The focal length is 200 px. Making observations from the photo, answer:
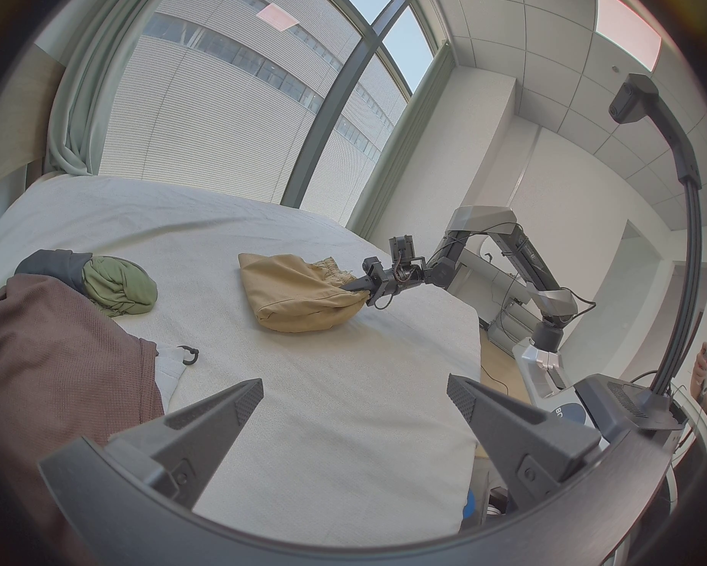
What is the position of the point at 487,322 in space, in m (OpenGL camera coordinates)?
(1.826, -0.535, -2.362)

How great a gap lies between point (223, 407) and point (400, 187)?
245.7 cm

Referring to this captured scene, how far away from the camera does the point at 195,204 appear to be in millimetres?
609

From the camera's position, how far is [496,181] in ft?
7.00

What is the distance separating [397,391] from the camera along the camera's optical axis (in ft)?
1.00

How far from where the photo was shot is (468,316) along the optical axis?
3.107 feet

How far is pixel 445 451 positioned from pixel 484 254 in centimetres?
276.1

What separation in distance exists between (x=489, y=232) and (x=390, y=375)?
363mm

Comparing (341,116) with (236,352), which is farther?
(341,116)

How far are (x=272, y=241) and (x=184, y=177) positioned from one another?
0.86 metres

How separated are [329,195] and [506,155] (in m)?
2.53

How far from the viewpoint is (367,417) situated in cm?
23.8

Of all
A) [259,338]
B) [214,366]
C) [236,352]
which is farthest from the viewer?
[259,338]

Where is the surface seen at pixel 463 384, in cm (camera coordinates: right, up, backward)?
(5.2, -4.8, -8.1)

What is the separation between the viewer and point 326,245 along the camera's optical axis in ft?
2.84

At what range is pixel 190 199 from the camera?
0.62 metres

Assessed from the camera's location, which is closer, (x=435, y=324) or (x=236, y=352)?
(x=236, y=352)

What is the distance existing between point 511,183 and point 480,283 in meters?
1.45

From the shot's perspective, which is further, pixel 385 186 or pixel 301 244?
pixel 385 186

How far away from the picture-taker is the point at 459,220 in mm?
404

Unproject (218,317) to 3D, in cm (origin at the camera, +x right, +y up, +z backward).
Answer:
(-20.8, -5.4, -26.4)

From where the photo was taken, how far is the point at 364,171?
1.85 m

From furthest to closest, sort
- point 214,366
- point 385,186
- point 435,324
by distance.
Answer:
point 385,186 > point 435,324 > point 214,366
